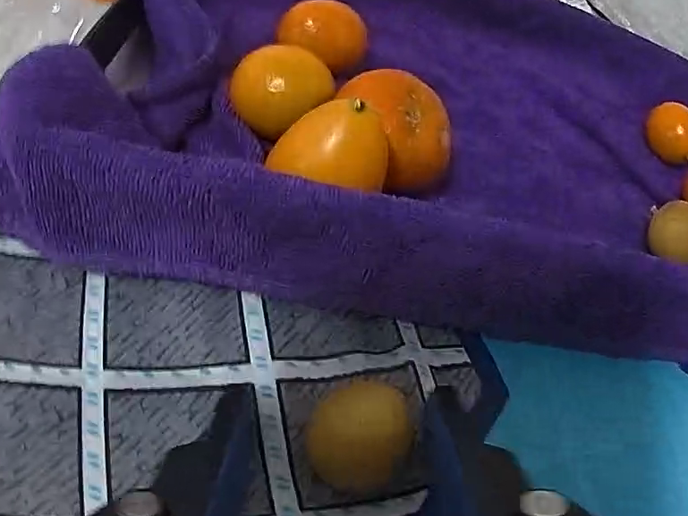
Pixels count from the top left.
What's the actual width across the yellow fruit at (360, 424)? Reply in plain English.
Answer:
Something like 0.022 metres.
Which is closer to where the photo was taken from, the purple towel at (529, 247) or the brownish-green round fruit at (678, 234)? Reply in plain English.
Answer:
I'd say the purple towel.
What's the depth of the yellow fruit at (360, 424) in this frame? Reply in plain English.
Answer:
It's 0.111 metres away.
